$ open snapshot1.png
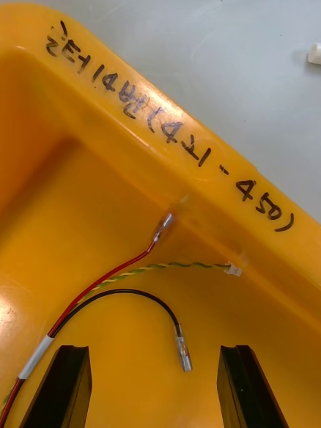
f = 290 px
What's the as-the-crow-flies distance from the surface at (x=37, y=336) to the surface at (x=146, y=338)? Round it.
5 cm.
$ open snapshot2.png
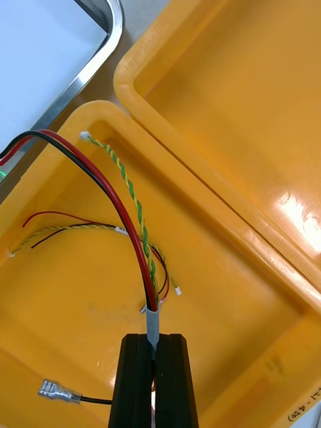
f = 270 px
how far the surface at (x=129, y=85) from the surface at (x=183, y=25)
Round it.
6 cm.
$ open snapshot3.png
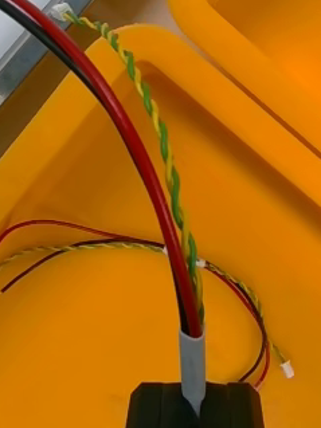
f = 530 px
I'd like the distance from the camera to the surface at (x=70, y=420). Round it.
33 cm.
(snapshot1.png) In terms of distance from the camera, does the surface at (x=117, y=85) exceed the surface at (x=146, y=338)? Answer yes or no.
No.
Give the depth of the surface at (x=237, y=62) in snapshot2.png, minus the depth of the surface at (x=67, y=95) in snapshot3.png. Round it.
5 cm.
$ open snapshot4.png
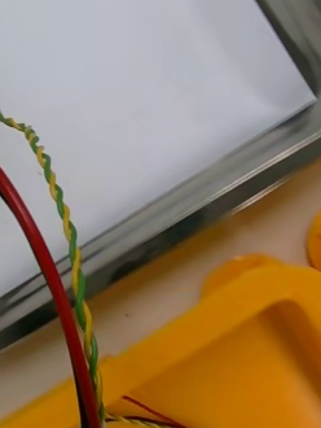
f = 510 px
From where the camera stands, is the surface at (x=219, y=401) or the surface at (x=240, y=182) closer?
The surface at (x=240, y=182).
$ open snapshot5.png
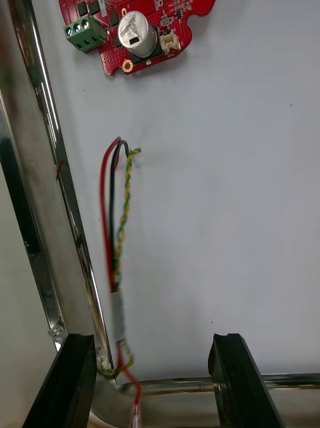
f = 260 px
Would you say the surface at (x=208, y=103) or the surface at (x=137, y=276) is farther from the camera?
The surface at (x=137, y=276).
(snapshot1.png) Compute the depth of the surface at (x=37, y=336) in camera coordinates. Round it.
14 cm.
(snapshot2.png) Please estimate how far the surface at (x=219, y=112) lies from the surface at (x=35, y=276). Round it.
26 cm.
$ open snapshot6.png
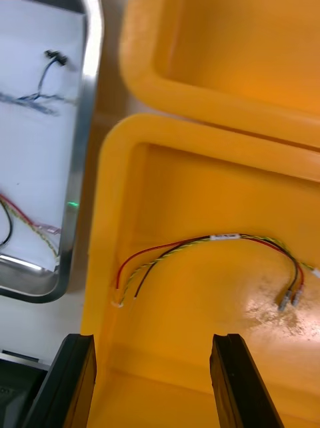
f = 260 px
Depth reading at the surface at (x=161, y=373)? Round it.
30 cm.
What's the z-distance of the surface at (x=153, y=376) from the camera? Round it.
30 cm.
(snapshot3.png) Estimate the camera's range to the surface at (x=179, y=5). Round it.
20 cm.
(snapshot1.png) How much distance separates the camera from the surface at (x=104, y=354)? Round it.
14 cm.
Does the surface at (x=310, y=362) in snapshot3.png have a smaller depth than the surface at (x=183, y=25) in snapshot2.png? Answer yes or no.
No.
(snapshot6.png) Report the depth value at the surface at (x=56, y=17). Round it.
18 cm.
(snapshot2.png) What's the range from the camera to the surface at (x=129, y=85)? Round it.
20 cm.
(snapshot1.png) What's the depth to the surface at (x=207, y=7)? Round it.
16 cm.
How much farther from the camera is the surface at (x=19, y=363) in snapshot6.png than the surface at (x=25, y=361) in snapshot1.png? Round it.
18 cm.
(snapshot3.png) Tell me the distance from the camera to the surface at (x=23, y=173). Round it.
22 cm.
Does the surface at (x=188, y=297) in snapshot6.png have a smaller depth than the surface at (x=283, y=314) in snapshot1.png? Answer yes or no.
No.
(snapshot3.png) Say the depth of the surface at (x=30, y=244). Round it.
30 cm.
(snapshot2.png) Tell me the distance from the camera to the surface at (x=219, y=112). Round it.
27 cm.
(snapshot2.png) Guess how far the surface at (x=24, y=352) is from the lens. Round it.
30 cm.
